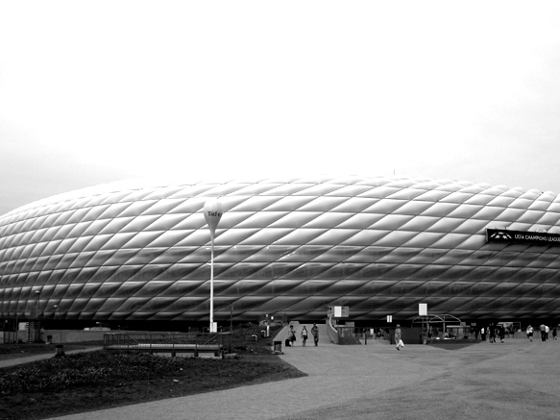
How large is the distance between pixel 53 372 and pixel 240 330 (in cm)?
3023

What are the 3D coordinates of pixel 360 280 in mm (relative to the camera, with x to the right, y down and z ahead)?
(6163, 5357, 54079)

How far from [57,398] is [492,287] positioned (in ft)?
159

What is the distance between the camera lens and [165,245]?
5479 centimetres

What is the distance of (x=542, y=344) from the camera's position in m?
36.7

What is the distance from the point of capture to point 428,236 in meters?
55.1

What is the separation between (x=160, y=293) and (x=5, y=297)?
22.3 m

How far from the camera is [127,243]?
2215 inches

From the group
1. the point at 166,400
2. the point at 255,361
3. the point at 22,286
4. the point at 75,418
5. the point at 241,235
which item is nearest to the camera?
the point at 75,418

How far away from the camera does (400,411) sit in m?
11.3

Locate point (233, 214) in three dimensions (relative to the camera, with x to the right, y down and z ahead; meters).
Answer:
(-3.47, 0.37, 54.06)

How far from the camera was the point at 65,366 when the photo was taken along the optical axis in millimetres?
18457

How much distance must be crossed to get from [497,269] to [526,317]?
6.67 metres

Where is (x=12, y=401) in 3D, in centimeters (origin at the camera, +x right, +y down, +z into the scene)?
(-499, 358, 1363)

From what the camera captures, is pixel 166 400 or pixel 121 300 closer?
pixel 166 400

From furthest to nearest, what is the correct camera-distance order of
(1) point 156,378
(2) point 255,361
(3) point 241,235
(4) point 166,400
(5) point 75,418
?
(3) point 241,235 → (2) point 255,361 → (1) point 156,378 → (4) point 166,400 → (5) point 75,418

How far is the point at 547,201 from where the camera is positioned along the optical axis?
61.0 metres

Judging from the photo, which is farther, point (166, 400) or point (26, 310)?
point (26, 310)

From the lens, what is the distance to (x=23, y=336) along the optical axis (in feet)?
168

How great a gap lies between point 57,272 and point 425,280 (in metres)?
30.6

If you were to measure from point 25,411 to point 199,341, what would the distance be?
18.4 m

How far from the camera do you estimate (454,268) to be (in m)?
55.7

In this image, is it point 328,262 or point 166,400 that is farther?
point 328,262
